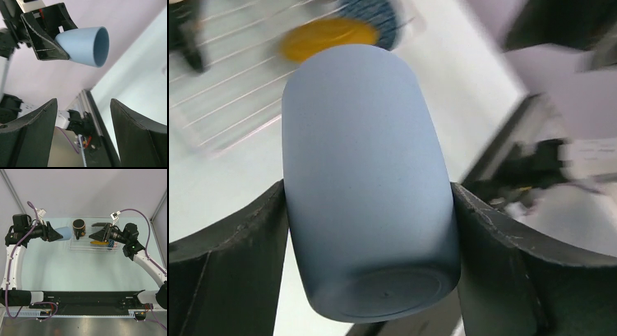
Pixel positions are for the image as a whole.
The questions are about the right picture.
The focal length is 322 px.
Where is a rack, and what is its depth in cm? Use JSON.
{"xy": [232, 84], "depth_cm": 46.5}
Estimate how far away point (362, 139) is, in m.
0.112
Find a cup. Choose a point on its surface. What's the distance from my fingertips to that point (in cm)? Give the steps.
Where the fingertips would meet: at (368, 191), depth ≈ 14.9 cm
Cup: at (368, 182), depth ≈ 10.5 cm
Ahead = object depth - fingertip depth = 10.5 - 14.9 = -4.4 cm
Right of the fingertips ≈ 0.0 cm
Down from the fingertips ≈ -0.8 cm
Straight-line distance = sqrt(ahead^2 + right^2 + down^2) = sqrt((-4.4)^2 + 0.0^2 + (-0.8)^2) = 4.5 cm
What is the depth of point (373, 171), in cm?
10.6
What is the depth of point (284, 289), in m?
0.430
